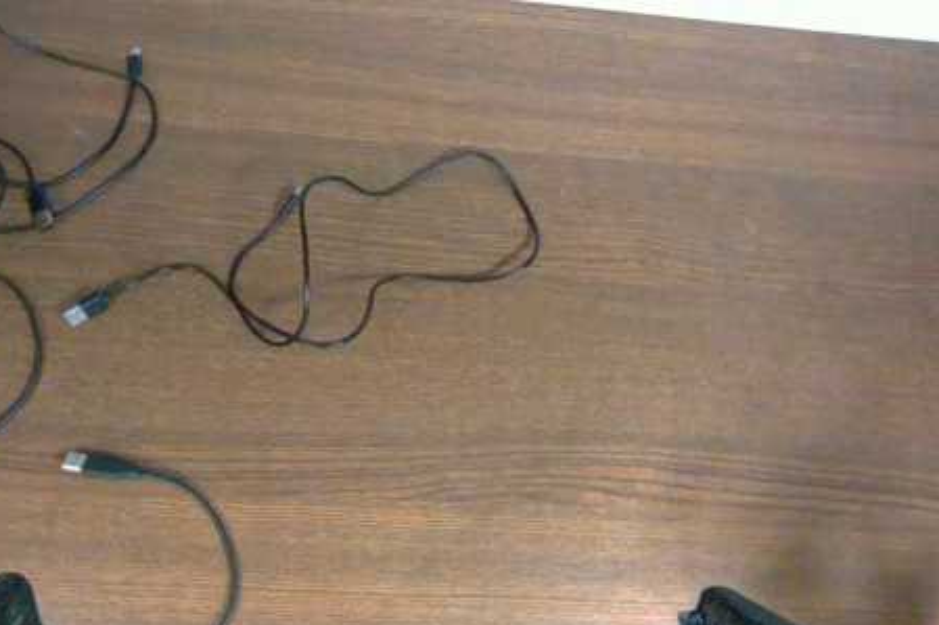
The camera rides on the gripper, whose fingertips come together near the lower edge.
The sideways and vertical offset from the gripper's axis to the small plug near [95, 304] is 0.195 m to the left and 0.088 m down.
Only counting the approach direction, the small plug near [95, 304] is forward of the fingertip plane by 0.370 m.
